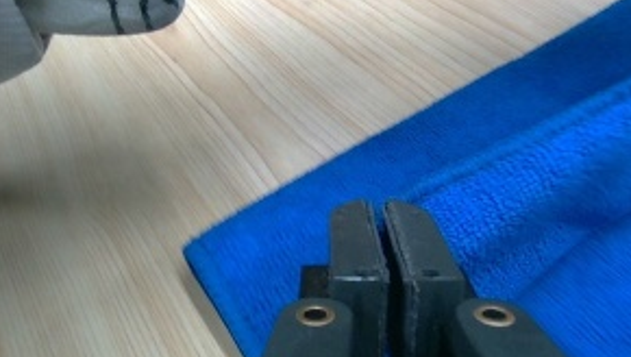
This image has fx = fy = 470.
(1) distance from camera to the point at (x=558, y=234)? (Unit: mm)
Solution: about 148 millimeters
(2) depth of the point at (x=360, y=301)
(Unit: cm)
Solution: about 8 centimeters
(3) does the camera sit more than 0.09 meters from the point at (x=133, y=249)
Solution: yes
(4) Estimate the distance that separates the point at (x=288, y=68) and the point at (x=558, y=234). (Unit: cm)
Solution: about 14 centimeters
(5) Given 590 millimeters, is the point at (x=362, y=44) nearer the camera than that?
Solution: yes
